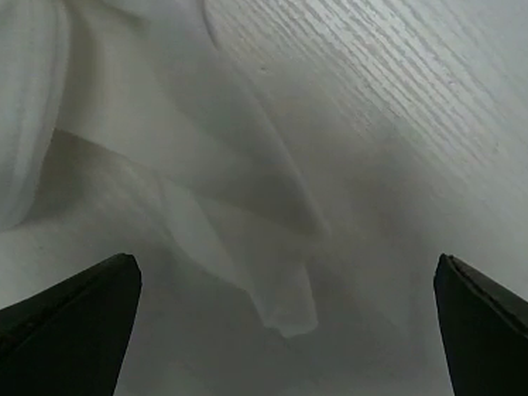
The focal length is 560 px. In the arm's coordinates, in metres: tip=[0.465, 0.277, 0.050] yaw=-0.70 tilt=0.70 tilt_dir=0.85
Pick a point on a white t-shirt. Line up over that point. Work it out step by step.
White t-shirt: pixel (281, 304)
Where the gripper would land: (288, 243)
Gap right in the image ≈ -0.003 m
Gap up in the image ≈ -0.022 m
Image right, in the arm's axes = (cos(yaw), sin(yaw)) = (cos(-0.70), sin(-0.70)) = (0.765, -0.644)
Image up, in the arm's axes = (-sin(yaw), cos(yaw)) = (0.644, 0.765)
Move = gap right × image right + gap up × image up = -0.003 × (0.765, -0.644) + (-0.022) × (0.644, 0.765) = (-0.016, -0.015) m
Target = tip + move = (0.465, 0.277) + (-0.016, -0.015) = (0.449, 0.262) m
Length of the move = √((-0.016)² + (-0.015)²) = 0.022 m
Lined up before the move (within 0.02 m)? 0.022 ≥ 0.02, so no
